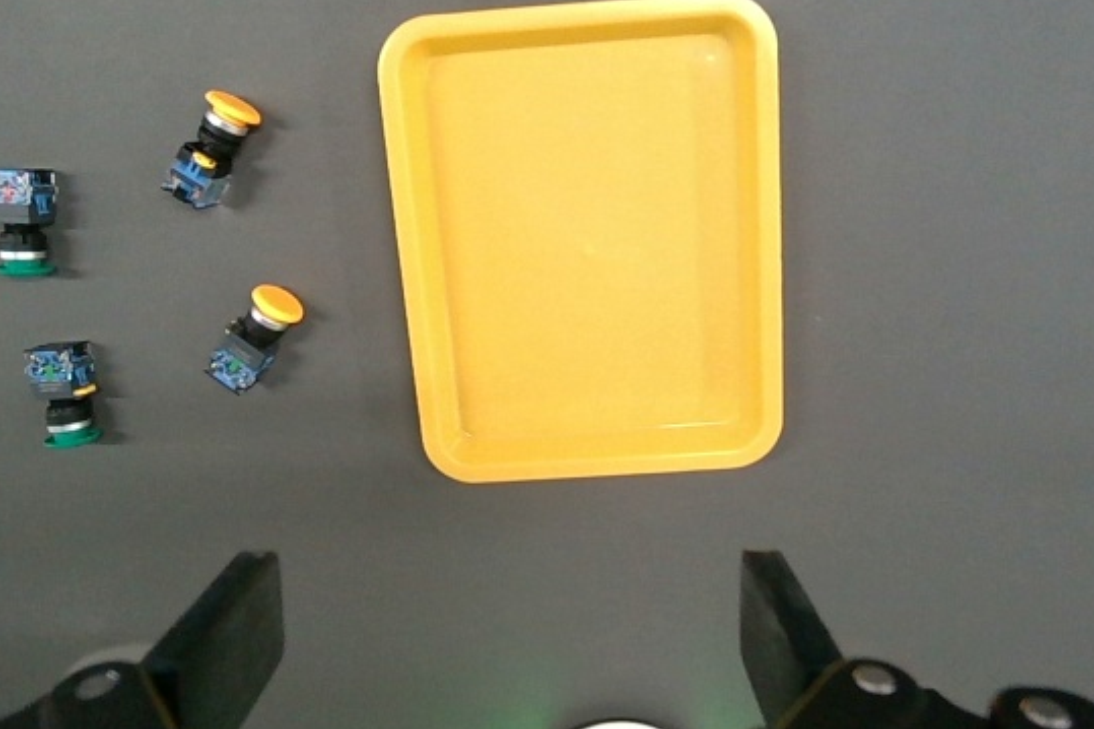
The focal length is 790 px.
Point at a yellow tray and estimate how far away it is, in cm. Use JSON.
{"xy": [585, 167], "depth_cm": 55.9}
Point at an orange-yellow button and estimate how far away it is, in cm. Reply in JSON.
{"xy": [272, 299], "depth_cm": 57.3}
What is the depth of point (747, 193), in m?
0.552
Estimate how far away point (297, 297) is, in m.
0.594
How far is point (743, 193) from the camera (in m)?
0.556
